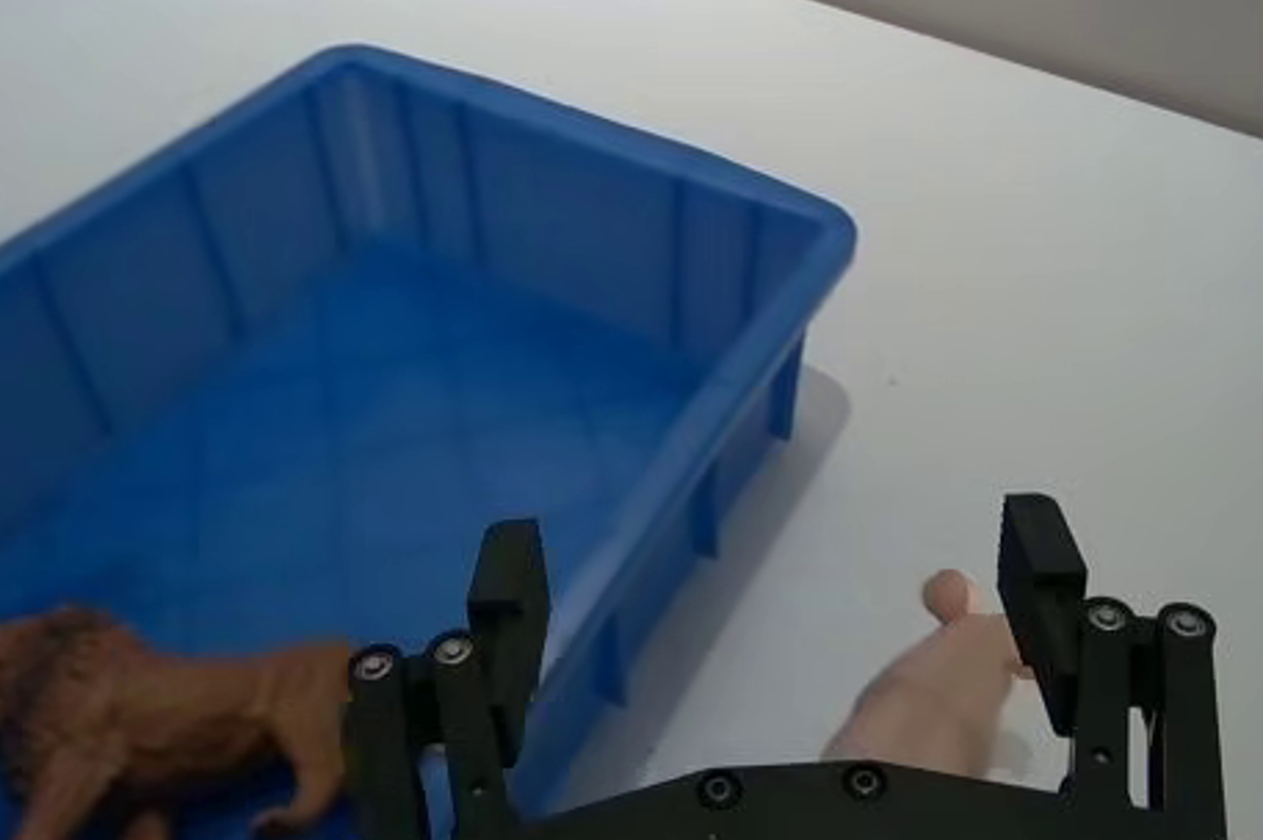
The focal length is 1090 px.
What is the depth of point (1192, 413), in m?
0.343
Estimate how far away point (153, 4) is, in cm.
47.7
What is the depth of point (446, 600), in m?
0.267
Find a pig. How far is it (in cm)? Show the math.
Location: (927, 700)
Opposite edges: (889, 663), (1002, 732)
Apparent size = sqrt((1002 - 889)^2 + (732 - 663)^2) = 132 px
Physical size: about 2.6 cm
Distance = focal length * physical size / apparent size = 1090 * 2.6 / 132 = 21.5 cm
